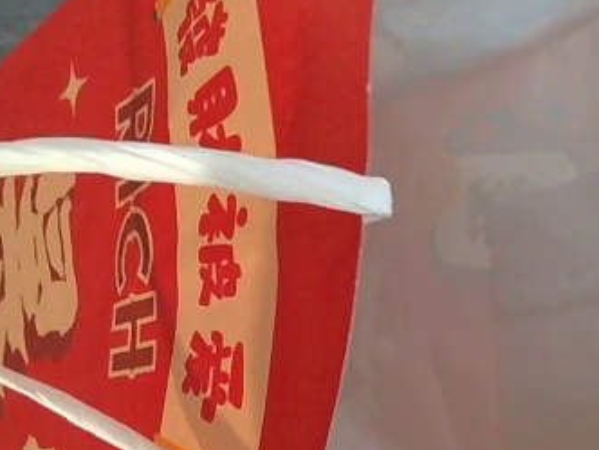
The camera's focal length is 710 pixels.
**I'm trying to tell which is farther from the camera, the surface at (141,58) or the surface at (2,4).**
surface at (2,4)

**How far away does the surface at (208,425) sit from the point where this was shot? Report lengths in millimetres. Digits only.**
111

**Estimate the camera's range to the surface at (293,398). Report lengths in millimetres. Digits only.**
97

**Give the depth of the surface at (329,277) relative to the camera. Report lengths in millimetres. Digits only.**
97

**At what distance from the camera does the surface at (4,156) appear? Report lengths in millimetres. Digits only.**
117

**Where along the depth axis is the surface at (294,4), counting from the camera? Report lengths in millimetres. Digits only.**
116

